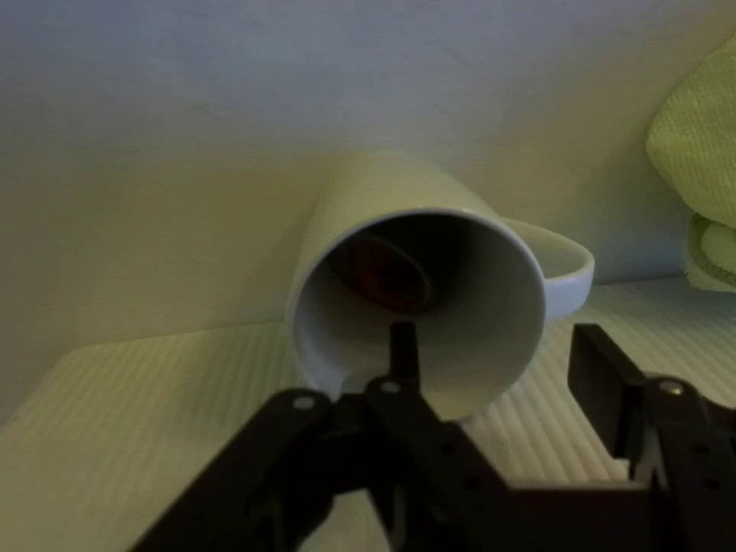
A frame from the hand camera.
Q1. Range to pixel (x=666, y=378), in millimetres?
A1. Roughly 127 mm from the viewpoint.

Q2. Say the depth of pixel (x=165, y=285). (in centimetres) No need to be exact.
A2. I'd estimate 28 cm.

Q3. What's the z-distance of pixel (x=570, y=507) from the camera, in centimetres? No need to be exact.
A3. Looks like 9 cm.

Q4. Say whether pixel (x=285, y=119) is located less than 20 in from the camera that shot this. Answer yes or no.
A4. yes

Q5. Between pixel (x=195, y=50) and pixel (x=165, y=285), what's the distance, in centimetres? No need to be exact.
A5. It comes to 11 cm.

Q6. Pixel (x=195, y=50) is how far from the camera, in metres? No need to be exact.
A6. Looks like 0.23 m.

